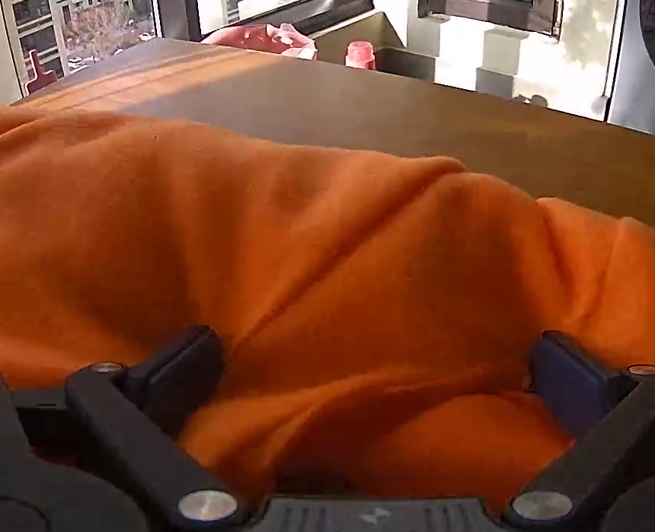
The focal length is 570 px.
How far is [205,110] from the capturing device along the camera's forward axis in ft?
1.241

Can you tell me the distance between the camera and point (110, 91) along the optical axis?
43.4 centimetres

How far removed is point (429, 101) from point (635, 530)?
0.347m

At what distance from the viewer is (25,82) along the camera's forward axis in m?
1.088

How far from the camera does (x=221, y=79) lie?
0.431 meters

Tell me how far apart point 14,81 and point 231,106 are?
3.197ft

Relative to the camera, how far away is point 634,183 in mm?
273

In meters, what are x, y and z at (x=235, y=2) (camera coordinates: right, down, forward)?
(-0.287, -0.777, 1.553)

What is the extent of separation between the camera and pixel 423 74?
181.4 centimetres

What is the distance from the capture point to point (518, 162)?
0.973ft

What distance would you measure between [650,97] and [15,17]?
1.629 meters

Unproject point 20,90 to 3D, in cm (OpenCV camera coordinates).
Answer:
(-69.0, -36.9, 108.7)

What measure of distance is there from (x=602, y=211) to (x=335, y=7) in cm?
173.1

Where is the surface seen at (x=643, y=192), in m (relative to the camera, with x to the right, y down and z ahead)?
(0.167, -0.036, 0.266)

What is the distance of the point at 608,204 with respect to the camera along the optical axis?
262mm

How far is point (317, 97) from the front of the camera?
383 millimetres
